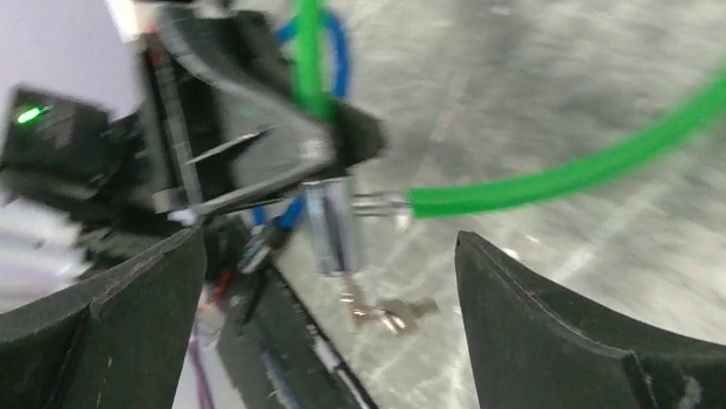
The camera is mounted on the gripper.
Depth reading at the silver lock cylinder in centimetres? Return JSON.
Answer:
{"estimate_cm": 20.3}
width of the silver lock cylinder in centimetres? Return JSON.
Answer:
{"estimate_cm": 2.0}
Can u tell how long the silver lock cylinder is
In centimetres, please. Return JSON.
Answer:
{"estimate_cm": 4.0}
